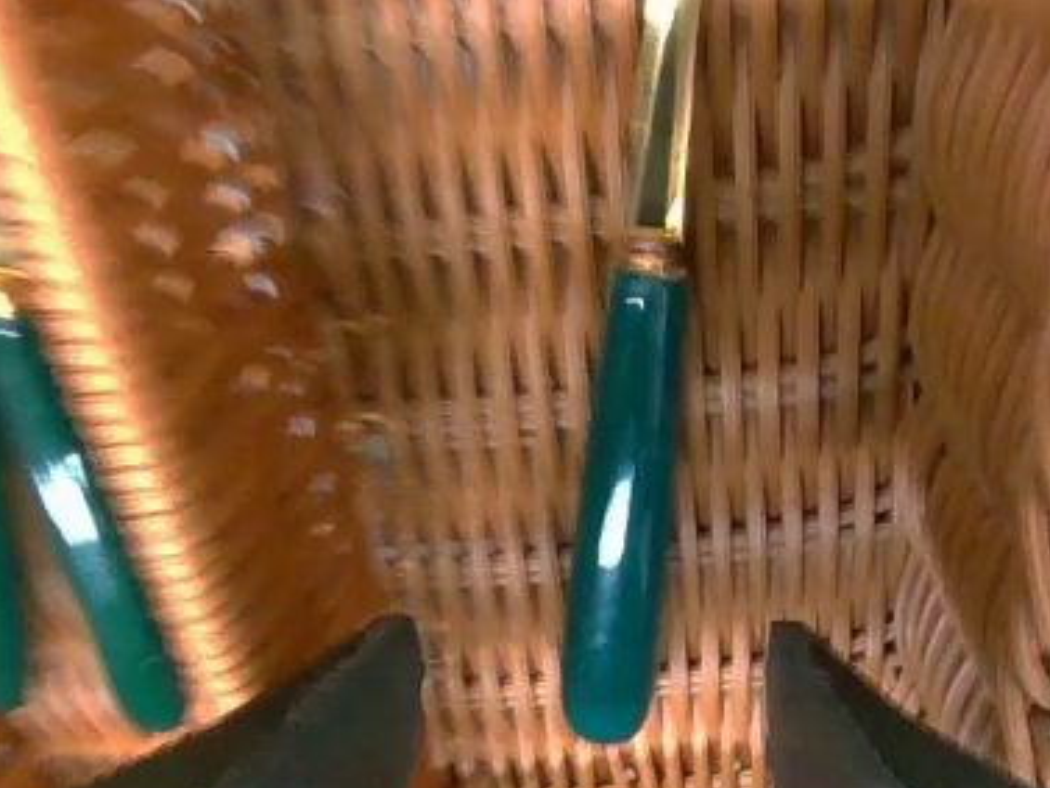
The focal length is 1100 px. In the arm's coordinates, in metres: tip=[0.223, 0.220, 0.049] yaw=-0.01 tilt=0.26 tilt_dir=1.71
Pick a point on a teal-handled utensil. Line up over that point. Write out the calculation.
Teal-handled utensil: at (628, 494)
Going straight down, the gripper lands at: (598, 554)
Offset right in the image: about 0.005 m
Offset up in the image: about 0.010 m
Image right, in the arm's axes = (cos(yaw), sin(yaw)) = (cos(-0.01), sin(-0.01)) = (1.000, -0.010)
Image up, in the arm's axes = (-sin(yaw), cos(yaw)) = (0.010, 1.000)
Move = offset right * image right + offset up * image up = 0.005 * (1.000, -0.010) + 0.010 * (0.010, 1.000) = (0.005, 0.010) m
Target = tip + move = (0.223, 0.220) + (0.005, 0.010) = (0.228, 0.230) m
Length of the move = sqrt(0.005^2 + 0.010^2) = 0.011 m
Already lined up (within 0.02 m)? 0.011 < 0.02, so yes
